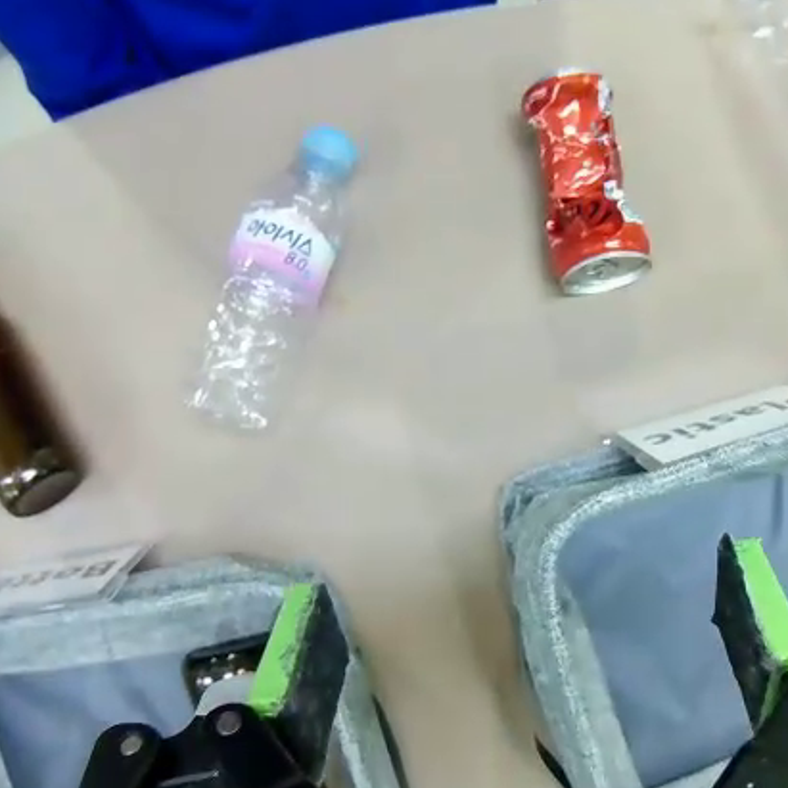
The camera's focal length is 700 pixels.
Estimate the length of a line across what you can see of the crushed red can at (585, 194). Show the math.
Actual size ~ 12.7 cm
Opposite edges: (556, 76), (609, 290)
Size in pixels = sqrt((609 - 556)**2 + (290 - 76)**2) = 220 px
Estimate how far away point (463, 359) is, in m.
0.380
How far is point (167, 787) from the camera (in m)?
0.086
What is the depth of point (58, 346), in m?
0.365
